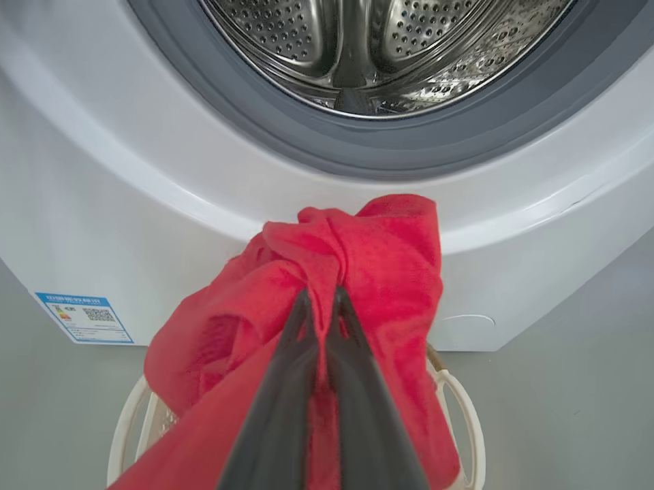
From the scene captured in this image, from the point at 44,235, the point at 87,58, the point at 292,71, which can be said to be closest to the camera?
the point at 87,58

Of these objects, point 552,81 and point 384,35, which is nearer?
point 552,81

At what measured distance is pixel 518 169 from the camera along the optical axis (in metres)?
0.234

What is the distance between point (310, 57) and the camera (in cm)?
44.3

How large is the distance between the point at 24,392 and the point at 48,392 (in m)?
0.023

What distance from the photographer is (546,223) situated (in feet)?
0.841

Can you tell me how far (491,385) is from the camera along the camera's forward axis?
17.21 inches

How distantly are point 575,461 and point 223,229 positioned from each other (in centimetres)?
48.8

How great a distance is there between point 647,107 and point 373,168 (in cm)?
18.1

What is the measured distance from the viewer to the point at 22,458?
30.0 cm

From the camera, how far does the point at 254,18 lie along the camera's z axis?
1.339 ft

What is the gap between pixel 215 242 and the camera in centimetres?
24.2

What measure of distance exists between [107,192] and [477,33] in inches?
17.96

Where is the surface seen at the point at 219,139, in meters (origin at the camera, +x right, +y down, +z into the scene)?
(-0.064, -0.064, 0.199)

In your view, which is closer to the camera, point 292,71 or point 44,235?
point 44,235

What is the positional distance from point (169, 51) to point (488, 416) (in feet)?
1.587

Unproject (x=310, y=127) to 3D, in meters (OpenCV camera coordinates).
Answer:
(-0.010, -0.073, 0.204)

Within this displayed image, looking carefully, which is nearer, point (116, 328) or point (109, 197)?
point (109, 197)

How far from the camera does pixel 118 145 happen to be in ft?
0.624

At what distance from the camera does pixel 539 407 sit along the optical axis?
1.405 ft

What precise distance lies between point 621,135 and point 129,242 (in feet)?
1.140

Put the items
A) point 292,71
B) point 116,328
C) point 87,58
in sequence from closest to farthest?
point 87,58, point 116,328, point 292,71

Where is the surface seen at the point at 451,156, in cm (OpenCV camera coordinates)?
(8.3, -5.9, 22.0)
